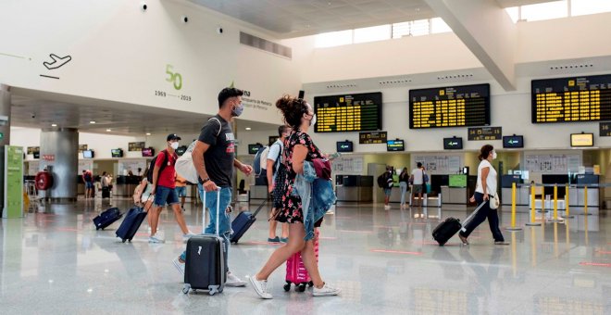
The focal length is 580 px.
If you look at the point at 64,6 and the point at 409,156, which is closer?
the point at 64,6

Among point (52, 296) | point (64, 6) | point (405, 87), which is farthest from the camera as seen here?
point (405, 87)

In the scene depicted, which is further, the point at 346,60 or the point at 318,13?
the point at 346,60

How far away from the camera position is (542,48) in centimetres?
1942

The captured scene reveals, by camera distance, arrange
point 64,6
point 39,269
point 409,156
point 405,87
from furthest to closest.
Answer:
point 409,156
point 405,87
point 64,6
point 39,269

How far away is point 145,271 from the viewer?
6242 mm

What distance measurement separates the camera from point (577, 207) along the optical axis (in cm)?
2192

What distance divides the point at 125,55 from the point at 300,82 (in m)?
9.00

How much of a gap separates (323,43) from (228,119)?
792 inches

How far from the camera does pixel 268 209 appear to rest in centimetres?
2017

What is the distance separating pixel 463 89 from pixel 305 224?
58.7ft

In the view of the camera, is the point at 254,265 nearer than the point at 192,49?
Yes

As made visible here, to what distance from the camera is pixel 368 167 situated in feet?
88.0

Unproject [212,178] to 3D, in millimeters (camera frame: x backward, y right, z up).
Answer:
(-5238, -836, -187)

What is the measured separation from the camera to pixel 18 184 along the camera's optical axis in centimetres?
1535

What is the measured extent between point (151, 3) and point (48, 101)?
4333 millimetres

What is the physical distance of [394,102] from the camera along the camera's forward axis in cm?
2303

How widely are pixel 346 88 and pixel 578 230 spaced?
12960mm

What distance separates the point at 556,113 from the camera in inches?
790

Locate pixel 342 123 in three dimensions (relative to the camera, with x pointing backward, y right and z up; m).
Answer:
(-23.78, 1.49, 1.38)

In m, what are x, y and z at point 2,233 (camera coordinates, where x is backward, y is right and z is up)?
(-10.50, -5.46, -1.38)

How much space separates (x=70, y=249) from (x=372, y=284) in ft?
15.5

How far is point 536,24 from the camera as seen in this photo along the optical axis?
64.6 ft
